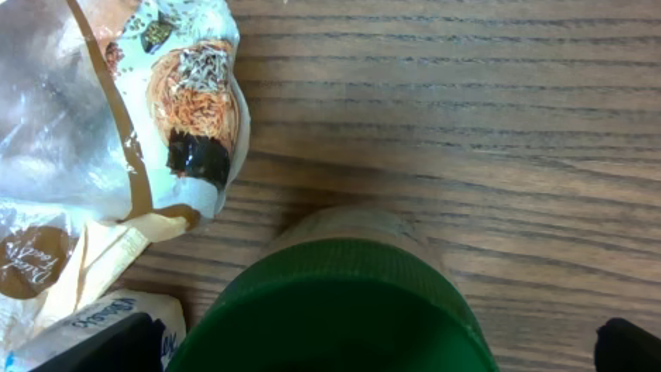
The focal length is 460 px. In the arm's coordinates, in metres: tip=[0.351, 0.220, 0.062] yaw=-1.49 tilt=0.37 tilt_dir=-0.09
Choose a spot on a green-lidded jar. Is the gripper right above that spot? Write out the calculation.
Green-lidded jar: at (336, 343)
Where the gripper would land: (389, 340)
Error right in the image ~ -0.011 m
Error up in the image ~ 0.006 m
Image right, in the arm's axes = (cos(yaw), sin(yaw)) = (cos(-1.49), sin(-1.49)) = (0.081, -0.997)
Image up, in the arm's axes = (-sin(yaw), cos(yaw)) = (0.997, 0.081)
Move = error right * image right + error up * image up = -0.011 * (0.081, -0.997) + 0.006 * (0.997, 0.081) = (0.005, 0.011) m
Target = tip + move = (0.351, 0.220) + (0.005, 0.011) = (0.356, 0.231) m
Length of the move = sqrt(0.005**2 + 0.011**2) = 0.012 m
Lined up (within 0.02 m)? 0.012 < 0.02, so yes
